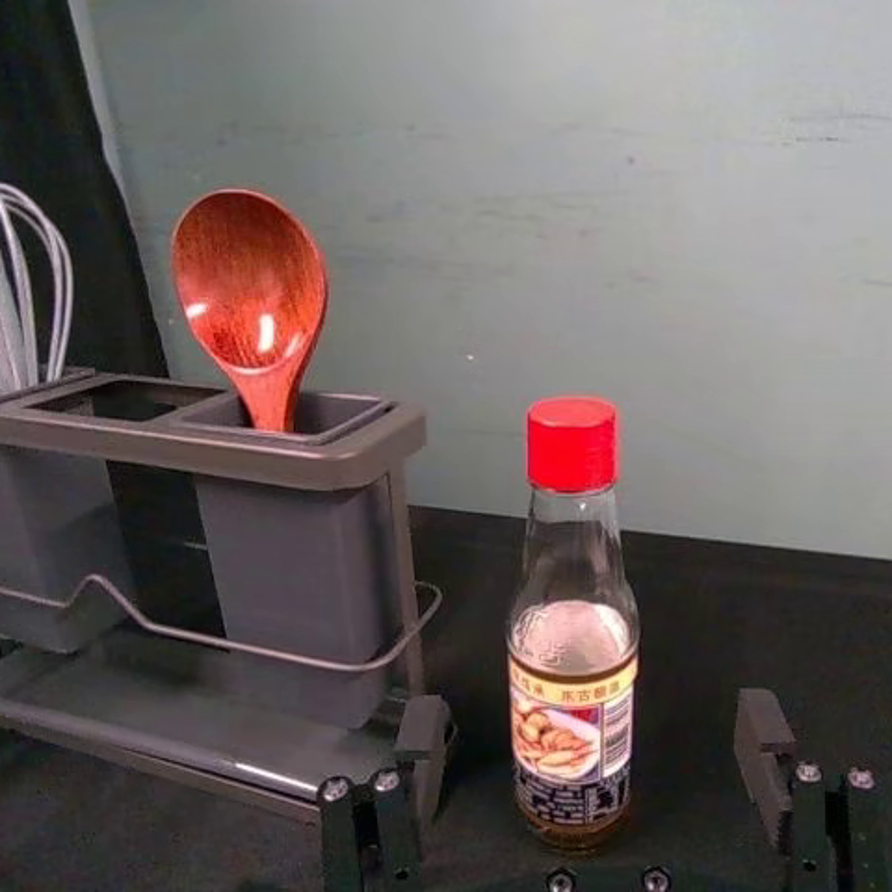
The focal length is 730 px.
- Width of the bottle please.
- Approximately 44 millimetres.
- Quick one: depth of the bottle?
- Approximately 248 millimetres.
